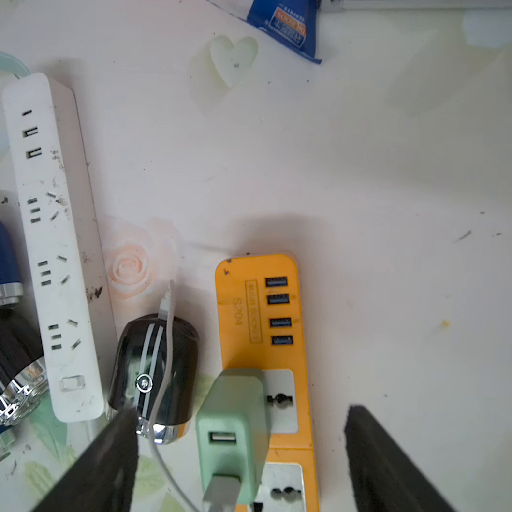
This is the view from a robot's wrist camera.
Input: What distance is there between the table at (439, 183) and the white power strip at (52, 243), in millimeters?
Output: 258 mm
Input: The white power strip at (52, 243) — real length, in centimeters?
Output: 23.0 cm
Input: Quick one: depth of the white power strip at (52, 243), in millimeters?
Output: 227 mm
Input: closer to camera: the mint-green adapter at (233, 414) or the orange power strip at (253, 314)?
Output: the mint-green adapter
